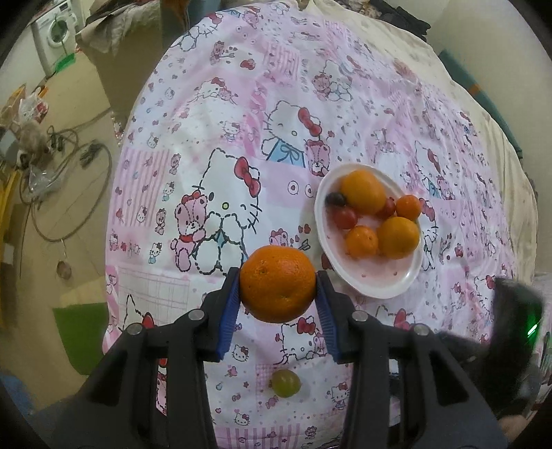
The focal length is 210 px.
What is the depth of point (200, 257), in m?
0.198
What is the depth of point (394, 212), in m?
0.290
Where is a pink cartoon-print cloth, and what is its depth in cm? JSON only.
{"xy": [269, 95], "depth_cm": 30.9}
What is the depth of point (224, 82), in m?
0.274
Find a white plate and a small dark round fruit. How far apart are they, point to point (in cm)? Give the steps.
White plate: at (382, 278), depth ≈ 26.2 cm
Small dark round fruit: at (334, 198), depth ≈ 26.5 cm
Offset in the image plane ≈ 13.0 cm
Depth offset = 26.5 - 26.2 = 0.3 cm
Straight-line distance = √(offset in the image plane² + depth offset²) = √(13.0² + 0.3²) = 13.0 cm
